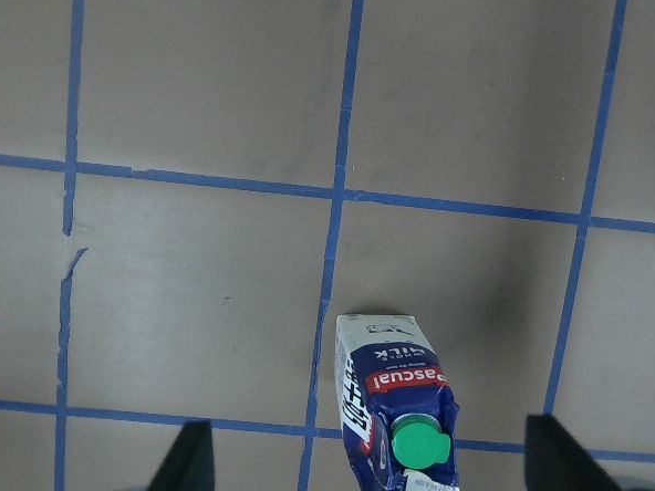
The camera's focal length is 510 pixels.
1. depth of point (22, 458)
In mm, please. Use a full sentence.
Point (22, 458) sits 511 mm from the camera.
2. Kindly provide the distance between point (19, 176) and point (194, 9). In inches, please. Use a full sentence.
A straight line from point (19, 176) to point (194, 9) would be 8.6 in long.
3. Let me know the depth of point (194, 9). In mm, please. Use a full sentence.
Seen from the camera, point (194, 9) lies at a depth of 447 mm.
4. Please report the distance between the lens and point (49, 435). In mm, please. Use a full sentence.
Point (49, 435) is at a depth of 508 mm.
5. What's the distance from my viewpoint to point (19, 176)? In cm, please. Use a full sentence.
Looking through the camera, point (19, 176) is about 46.6 cm away.
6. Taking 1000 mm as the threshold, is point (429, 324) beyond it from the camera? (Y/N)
N
